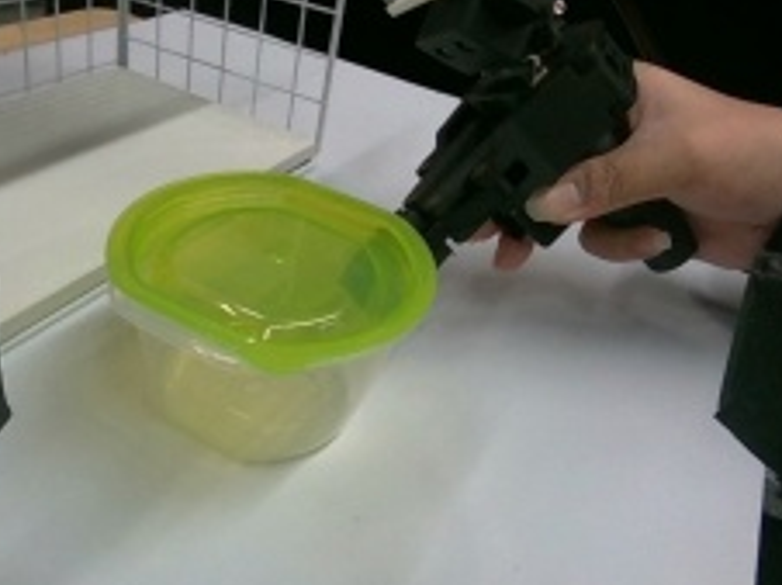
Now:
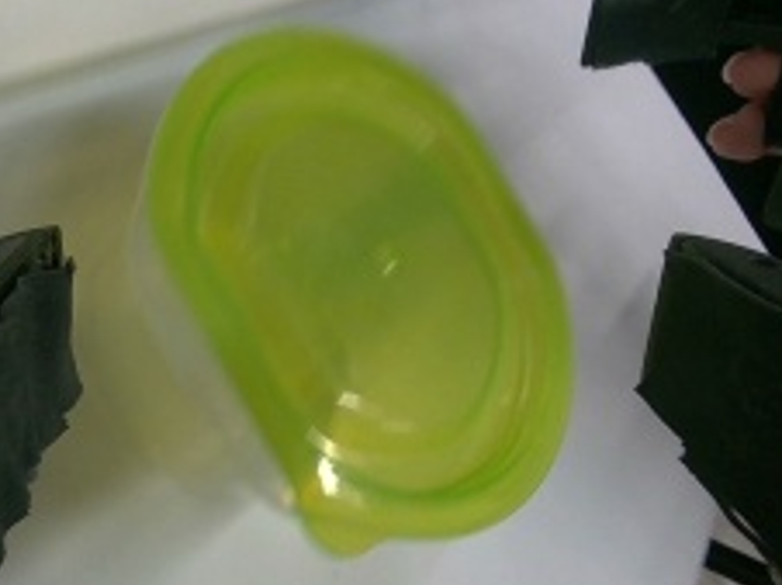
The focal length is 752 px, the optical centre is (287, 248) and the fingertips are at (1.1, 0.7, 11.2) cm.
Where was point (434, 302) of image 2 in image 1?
[318, 262]
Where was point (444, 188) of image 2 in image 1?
[300, 215]
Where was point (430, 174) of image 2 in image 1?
[288, 213]
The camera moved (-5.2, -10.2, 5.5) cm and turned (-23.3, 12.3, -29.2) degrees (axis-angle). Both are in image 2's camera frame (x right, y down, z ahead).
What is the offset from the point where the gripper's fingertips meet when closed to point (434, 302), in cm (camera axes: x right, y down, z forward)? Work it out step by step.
Same point in image 1: (318, 262)
Lens distortion: small
With the camera's turn undone = (318, 262) rotated by (23.3, -12.3, 29.2) degrees = (227, -77)
Disparity in y = -77 − 302 = -379 px
Pixels from centre = -77 − 248 = -325 px
Depth = (focal length × move down − pixels from centre × move ahead) / disparity = (752 × (-10.2) − (-325) × 5.5) / (-379) = (-7670.4 − (-1787.5)) / (-379) = -5882.9 / (-379) = 15.5 cm
Right of the camera = (x − centre x) × depth / focal length = (434 − 287) × 15.5 / 752 = 3.0 cm
Down from the camera = (y − centre y) × depth / focal length = (302 − 248) × 15.5 / 752 = 1.1 cm
From the fingertips = (right, down, depth) − fingertips = (3.0, 1.1, 15.5) − (1.1, 0.7, 11.2) = (1.9, 0.4, 4.3) cm
Between the fingers? no
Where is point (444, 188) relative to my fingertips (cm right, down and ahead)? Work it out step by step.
Same point in image 1: (300, 215)
Lens distortion: small
With the camera's turn undone = (300, 215) rotated by (23.3, -12.3, 29.2) degrees = (235, -137)
Disparity in y = -137 − 188 = -325 px
Pixels from centre = -137 − 248 = -385 px
Depth = (focal length × move down − pixels from centre × move ahead) / disparity = (752 × (-10.2) − (-385) × 5.5) / (-325) = (-7670.4 − (-2117.5)) / (-325) = -5552.9 / (-325) = 17.1 cm
Right of the camera = (x − centre x) × depth / focal length = (444 − 287) × 17.1 / 752 = 3.6 cm
Down from the camera = (y − centre y) × depth / focal length = (188 − 248) × 17.1 / 752 = -1.4 cm
From the fingertips = (right, down, depth) − fingertips = (3.6, -1.4, 17.1) − (1.1, 0.7, 11.2) = (2.5, -2.1, 5.9) cm
Between the fingers? no
